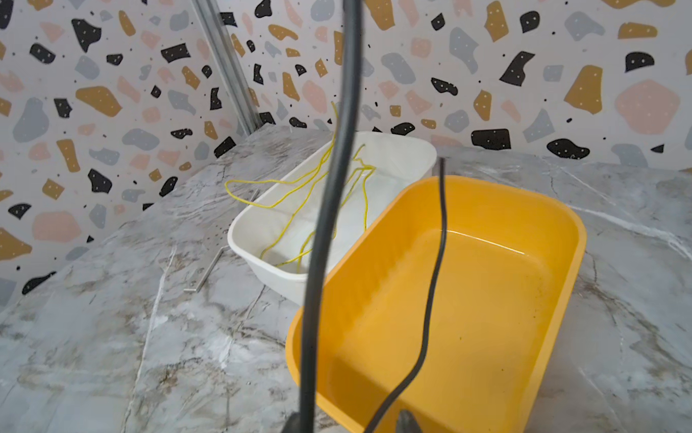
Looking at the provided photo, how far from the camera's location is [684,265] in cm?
29.7

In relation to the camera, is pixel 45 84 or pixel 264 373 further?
pixel 45 84

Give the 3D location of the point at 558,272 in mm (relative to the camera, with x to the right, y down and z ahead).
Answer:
(186, 46, 297)

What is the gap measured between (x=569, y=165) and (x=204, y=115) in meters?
0.665

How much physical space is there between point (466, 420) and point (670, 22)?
40.8 cm

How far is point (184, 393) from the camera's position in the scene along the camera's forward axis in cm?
31.3

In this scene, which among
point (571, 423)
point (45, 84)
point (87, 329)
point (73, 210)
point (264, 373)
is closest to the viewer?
point (571, 423)

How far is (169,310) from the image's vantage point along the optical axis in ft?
1.316

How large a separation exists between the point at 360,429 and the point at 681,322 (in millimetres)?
264

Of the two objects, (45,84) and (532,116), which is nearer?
(532,116)

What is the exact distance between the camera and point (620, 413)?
0.739ft

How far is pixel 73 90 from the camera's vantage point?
56.0 centimetres

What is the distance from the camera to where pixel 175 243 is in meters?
0.504

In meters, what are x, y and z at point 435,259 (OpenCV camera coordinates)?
(0.093, 0.043, 0.355)

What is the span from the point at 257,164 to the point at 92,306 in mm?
322

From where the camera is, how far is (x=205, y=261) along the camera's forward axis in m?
0.451

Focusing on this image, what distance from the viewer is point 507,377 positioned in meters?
0.257

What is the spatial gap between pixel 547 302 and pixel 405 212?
0.484ft

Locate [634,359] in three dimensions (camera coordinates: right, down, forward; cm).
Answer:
(21.4, 10.0, 24.9)

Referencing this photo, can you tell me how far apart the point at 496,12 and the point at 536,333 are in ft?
1.168

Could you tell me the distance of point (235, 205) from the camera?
544 mm

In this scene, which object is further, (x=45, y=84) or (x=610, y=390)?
(x=45, y=84)

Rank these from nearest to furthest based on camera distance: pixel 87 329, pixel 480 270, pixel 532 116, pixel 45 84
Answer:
1. pixel 480 270
2. pixel 87 329
3. pixel 532 116
4. pixel 45 84
